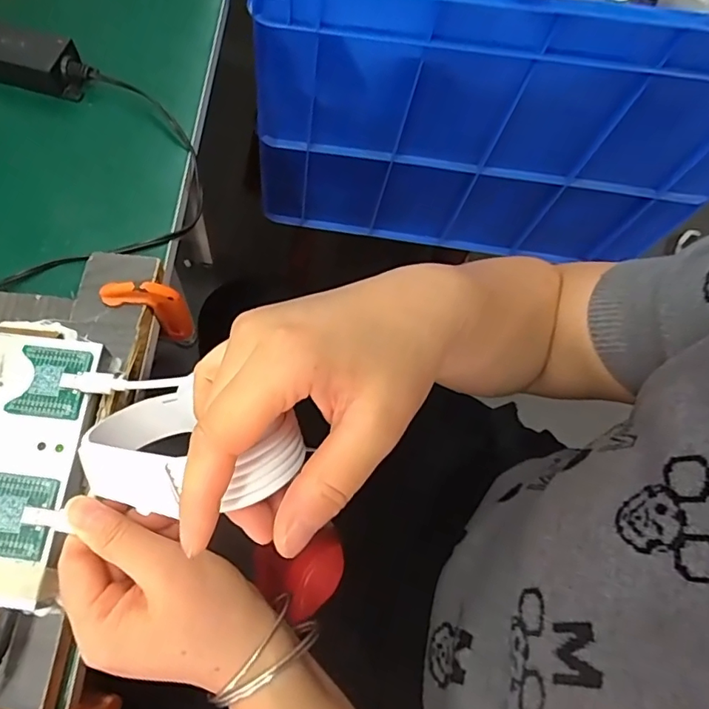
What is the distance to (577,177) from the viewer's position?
66.9 centimetres

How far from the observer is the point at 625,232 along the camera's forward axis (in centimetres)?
75.5

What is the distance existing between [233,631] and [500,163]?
0.599 metres

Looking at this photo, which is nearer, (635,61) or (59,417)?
(59,417)

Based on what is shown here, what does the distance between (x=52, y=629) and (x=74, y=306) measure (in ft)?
0.620

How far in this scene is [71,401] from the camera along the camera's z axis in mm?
272

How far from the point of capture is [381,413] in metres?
0.198

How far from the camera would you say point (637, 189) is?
68.1cm

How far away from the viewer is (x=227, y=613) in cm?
24.4

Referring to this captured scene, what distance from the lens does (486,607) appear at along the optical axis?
328 mm

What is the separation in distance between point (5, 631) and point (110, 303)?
0.623 feet

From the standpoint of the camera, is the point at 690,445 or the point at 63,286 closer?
the point at 690,445

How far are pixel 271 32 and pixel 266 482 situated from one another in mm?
485

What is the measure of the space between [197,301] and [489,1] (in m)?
0.891

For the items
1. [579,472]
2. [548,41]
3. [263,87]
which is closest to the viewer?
[579,472]

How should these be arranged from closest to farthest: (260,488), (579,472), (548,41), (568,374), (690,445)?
(260,488), (690,445), (579,472), (568,374), (548,41)

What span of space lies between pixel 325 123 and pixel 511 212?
0.284 meters

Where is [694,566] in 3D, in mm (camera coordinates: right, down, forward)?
(131, 83, 238)

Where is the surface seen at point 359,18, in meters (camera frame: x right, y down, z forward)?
(0.001, -0.322, 0.490)

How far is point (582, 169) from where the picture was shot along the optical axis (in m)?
0.659

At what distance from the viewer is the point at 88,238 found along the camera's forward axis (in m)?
0.357

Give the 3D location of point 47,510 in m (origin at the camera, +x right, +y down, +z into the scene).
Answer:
(-0.158, 0.080, 0.250)

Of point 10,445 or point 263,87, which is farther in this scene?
point 263,87
